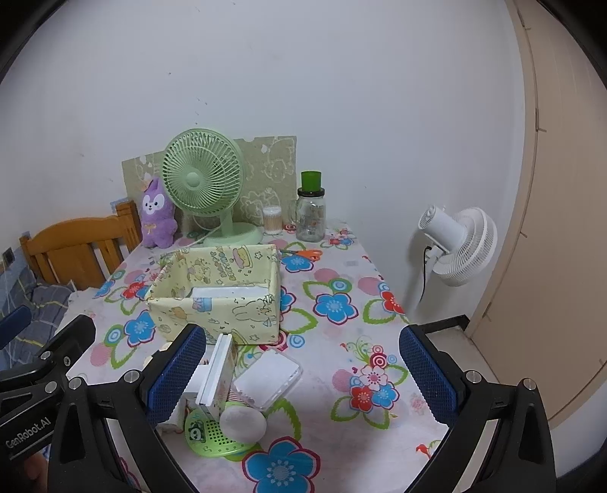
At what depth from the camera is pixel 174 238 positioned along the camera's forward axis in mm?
685

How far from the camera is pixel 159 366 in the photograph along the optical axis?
0.070 meters

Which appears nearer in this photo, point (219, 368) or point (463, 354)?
point (219, 368)

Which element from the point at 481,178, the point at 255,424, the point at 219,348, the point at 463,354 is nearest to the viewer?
the point at 255,424

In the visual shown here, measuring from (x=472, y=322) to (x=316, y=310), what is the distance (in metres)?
1.258

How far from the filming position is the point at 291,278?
495mm

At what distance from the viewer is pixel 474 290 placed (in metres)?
1.060

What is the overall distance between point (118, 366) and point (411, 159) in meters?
0.954

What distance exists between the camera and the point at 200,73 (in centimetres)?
47.4

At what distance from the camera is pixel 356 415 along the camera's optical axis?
0.238m

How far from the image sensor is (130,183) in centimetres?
60.9

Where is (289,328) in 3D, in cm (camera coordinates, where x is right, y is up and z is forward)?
(-2.0, -11.3, 37.4)

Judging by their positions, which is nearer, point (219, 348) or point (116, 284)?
point (219, 348)

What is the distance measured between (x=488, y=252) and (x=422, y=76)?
0.614m

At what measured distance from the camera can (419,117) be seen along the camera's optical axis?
60.5 centimetres

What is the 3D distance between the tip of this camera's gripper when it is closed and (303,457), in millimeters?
196

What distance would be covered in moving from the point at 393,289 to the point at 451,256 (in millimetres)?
349

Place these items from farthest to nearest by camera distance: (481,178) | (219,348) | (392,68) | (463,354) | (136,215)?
(463,354) > (481,178) > (136,215) > (392,68) > (219,348)

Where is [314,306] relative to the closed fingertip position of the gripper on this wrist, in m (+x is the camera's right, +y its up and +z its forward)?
(0.022, -0.048, 0.290)

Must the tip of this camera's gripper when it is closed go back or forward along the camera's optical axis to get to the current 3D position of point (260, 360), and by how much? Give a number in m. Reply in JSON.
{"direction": "forward", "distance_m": 0.158}

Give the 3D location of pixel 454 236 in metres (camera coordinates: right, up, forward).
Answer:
(0.487, 0.076, 0.627)

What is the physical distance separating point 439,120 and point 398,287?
0.707 m

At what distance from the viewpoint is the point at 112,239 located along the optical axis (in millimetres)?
662

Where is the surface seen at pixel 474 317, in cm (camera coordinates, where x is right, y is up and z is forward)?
(103.4, -34.5, 108.6)

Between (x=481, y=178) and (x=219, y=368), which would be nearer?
(x=219, y=368)

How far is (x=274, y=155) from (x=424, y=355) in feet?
2.224

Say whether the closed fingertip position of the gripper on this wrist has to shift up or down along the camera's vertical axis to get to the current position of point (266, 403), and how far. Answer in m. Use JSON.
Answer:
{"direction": "down", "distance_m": 0.131}
